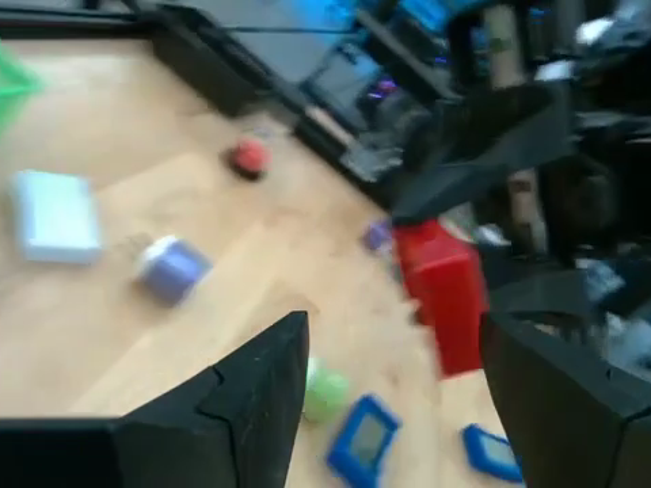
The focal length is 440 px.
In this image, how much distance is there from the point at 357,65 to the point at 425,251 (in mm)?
1054

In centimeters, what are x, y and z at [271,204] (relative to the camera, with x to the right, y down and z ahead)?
(-5.4, -4.1, 45.9)

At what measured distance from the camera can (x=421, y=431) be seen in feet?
1.149

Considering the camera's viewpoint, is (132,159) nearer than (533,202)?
No

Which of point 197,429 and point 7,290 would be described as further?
point 7,290

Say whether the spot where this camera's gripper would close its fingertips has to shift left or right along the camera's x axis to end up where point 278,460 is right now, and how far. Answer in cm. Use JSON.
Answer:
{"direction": "left", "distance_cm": 2.5}

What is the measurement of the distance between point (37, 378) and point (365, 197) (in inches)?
18.63

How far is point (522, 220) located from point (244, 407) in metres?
0.169

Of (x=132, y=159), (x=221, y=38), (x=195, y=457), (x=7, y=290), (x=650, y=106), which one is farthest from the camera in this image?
(x=221, y=38)

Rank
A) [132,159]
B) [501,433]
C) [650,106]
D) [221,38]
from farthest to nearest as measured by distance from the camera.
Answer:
[221,38] → [501,433] → [132,159] → [650,106]

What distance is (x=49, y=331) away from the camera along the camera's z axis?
232 mm

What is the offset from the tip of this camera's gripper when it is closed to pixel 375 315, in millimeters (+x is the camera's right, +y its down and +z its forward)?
(32, 50, 321)

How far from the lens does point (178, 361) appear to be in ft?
0.870

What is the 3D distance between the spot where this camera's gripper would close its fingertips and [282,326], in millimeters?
29

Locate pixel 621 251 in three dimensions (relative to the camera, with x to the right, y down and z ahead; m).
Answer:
(0.128, 0.003, 0.181)

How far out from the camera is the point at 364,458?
0.279 metres

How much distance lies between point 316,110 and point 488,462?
553 millimetres

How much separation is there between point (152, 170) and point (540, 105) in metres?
0.314

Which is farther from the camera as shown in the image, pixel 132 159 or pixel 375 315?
pixel 375 315

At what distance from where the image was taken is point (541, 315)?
177mm

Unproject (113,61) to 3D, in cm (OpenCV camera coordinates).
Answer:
(-21.6, -18.6, 46.0)

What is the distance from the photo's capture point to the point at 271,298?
356 mm

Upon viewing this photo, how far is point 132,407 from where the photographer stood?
0.230 metres

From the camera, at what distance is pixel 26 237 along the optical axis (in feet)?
0.807

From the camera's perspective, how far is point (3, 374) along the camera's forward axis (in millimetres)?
207

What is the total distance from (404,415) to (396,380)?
34 millimetres

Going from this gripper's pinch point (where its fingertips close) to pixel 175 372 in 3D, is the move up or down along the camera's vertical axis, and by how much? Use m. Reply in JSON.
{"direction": "down", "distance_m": 0.054}
